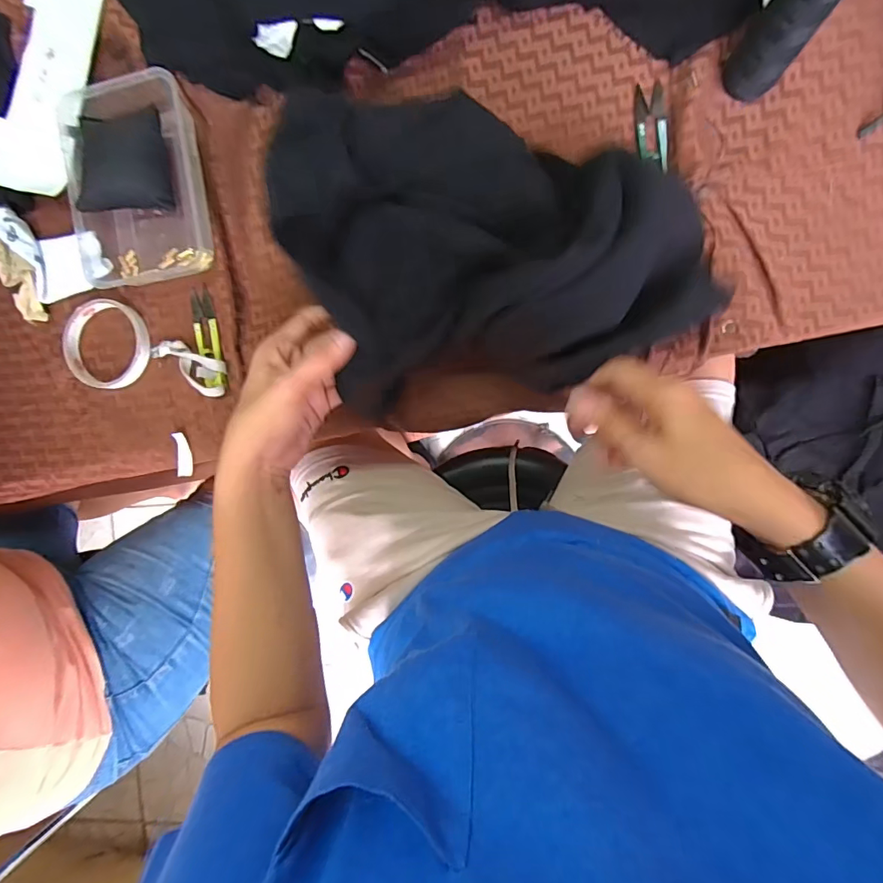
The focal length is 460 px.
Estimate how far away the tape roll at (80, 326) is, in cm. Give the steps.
Edges: (105, 298), (106, 390)
True size ≈ 9.1 cm
Apparent size = √((106 − 105)² + (390 − 298)²) = 92 px
Distance = focal length × true size ÷ apparent size = 460 × 9.1 ÷ 92 = 45.5 cm
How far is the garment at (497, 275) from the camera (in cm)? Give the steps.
Edges: (273, 238), (703, 238)
True size ≈ 29.9 cm
Apparent size = 703 − 273 = 430 px
Distance = focal length × true size ÷ apparent size = 460 × 29.9 ÷ 430 = 32.0 cm
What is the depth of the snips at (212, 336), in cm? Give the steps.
Edges: (201, 290), (217, 397)
True size ≈ 10.3 cm
Apparent size = √((217 − 201)² + (397 − 290)²) = 108 px
Distance = focal length × true size ÷ apparent size = 460 × 10.3 ÷ 108 = 43.9 cm
